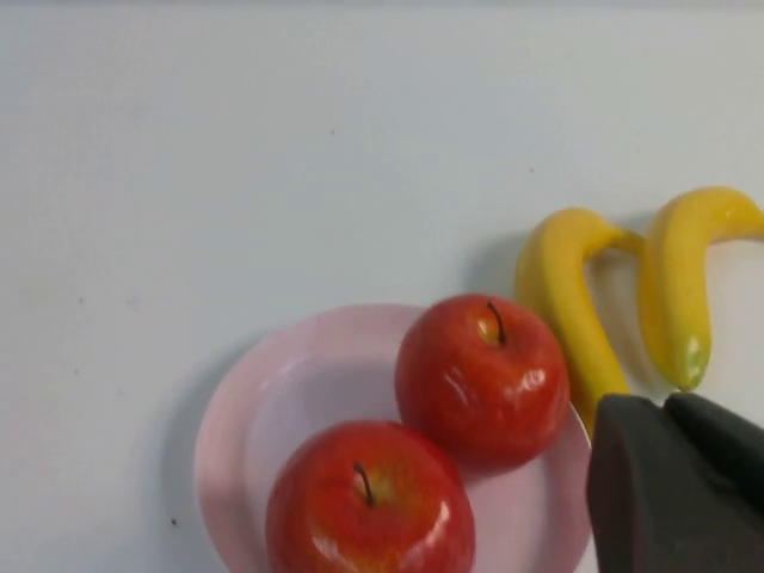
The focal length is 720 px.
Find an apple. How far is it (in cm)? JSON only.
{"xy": [367, 498], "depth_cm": 25.3}
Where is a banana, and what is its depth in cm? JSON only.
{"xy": [707, 215], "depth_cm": 43.6}
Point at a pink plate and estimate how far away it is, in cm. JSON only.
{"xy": [322, 373], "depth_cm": 38.1}
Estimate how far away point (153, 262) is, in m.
0.443
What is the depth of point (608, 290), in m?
0.441
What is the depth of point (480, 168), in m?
0.528
